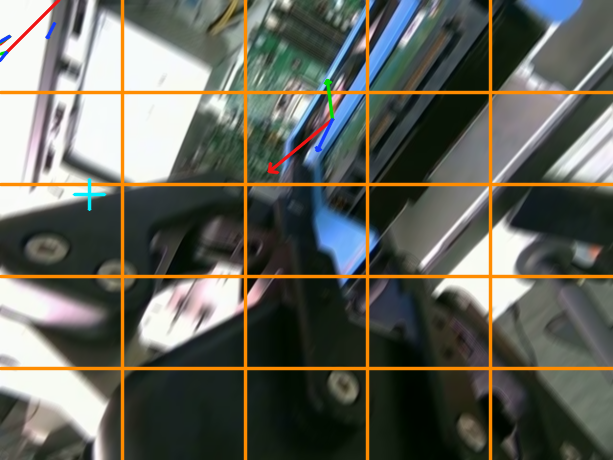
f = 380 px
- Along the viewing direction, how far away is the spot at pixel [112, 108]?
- Roughly 28.5 cm from the viewpoint.
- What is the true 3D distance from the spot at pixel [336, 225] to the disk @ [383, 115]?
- Around 4.0 cm.
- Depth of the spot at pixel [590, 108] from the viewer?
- It's 26.7 cm away.
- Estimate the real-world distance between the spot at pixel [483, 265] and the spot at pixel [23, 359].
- 58.4 cm
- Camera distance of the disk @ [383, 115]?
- 12.5 cm or so.
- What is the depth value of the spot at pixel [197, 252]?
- Roughly 10.4 cm from the viewpoint.
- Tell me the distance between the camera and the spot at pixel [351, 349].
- It's 7.3 cm away.
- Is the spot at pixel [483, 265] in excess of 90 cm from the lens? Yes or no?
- no
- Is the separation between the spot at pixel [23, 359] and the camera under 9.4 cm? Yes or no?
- yes
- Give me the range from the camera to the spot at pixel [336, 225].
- The spot at pixel [336, 225] sits about 13.3 cm away.
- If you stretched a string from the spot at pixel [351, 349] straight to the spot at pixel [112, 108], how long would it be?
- Roughly 28.6 cm.
